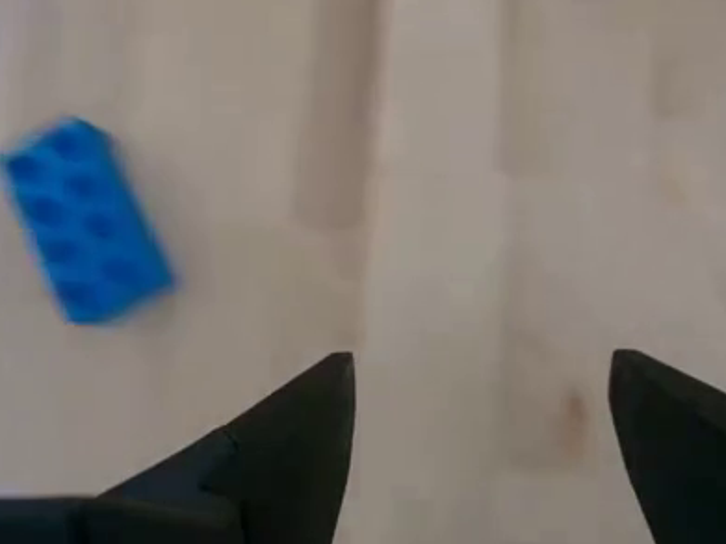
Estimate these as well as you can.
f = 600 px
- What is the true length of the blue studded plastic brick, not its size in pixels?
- roughly 2.5 inches
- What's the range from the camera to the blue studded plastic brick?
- roughly 7.6 inches
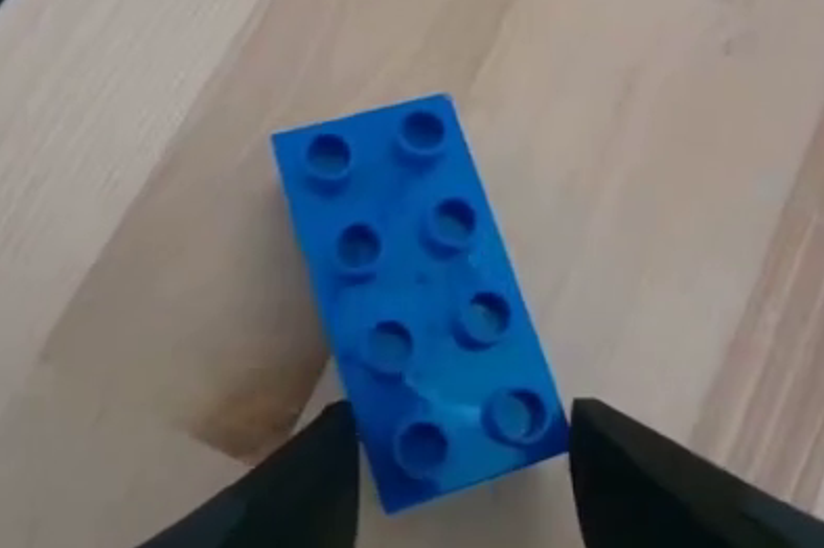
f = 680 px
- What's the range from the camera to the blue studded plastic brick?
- roughly 4.1 inches
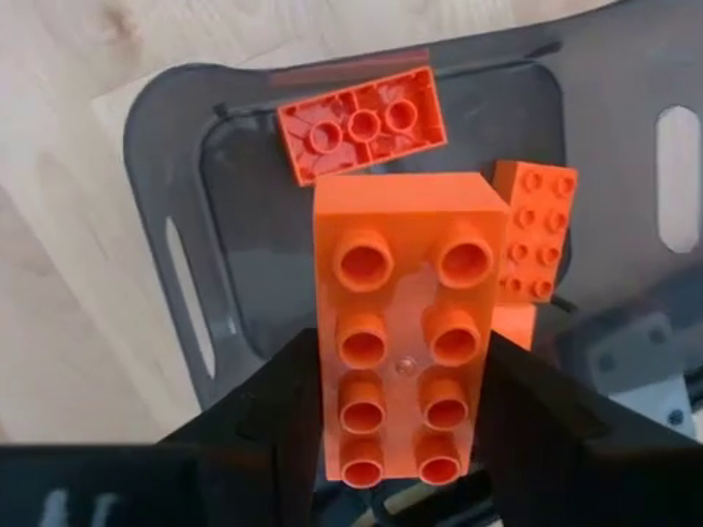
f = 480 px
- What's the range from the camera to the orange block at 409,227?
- roughly 2.9 inches
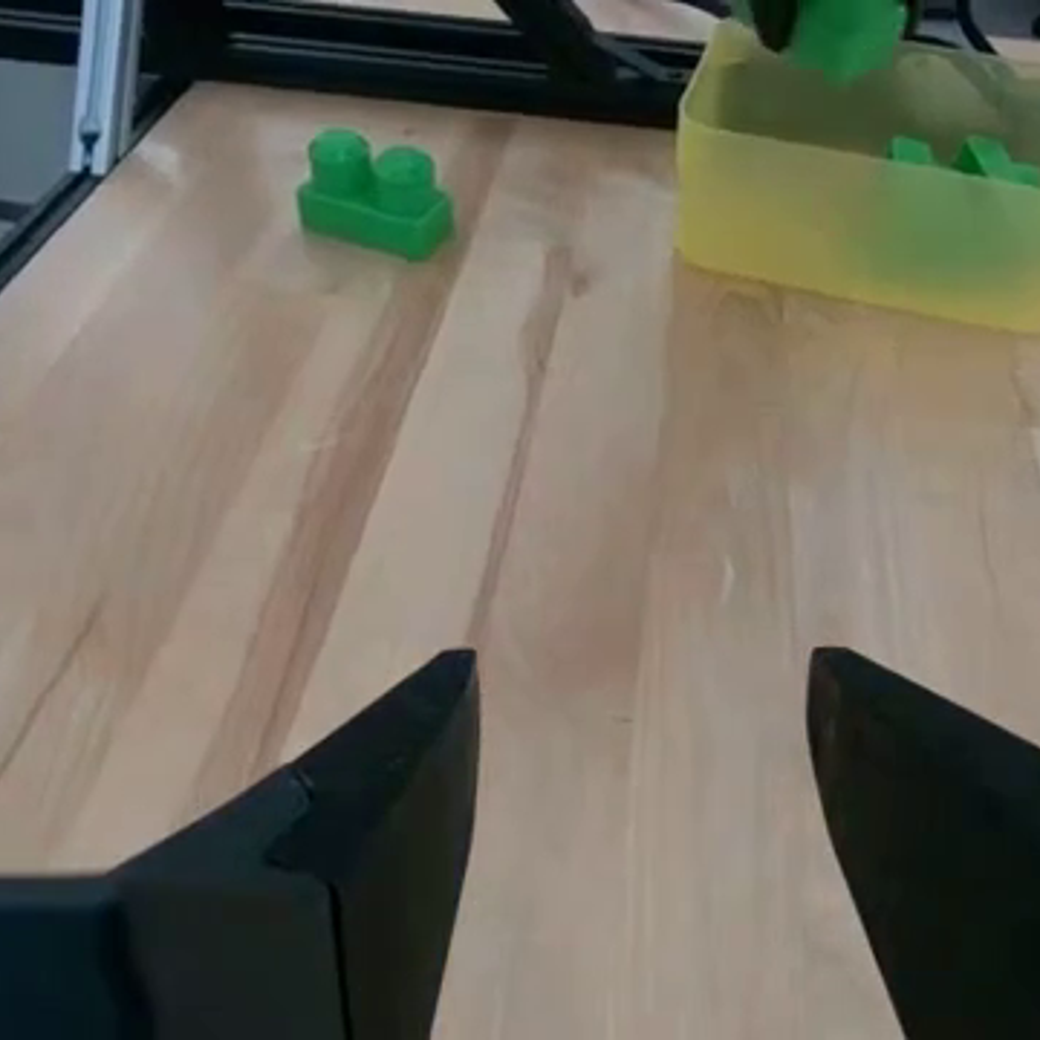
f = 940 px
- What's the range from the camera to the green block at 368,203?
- roughly 16.0 inches
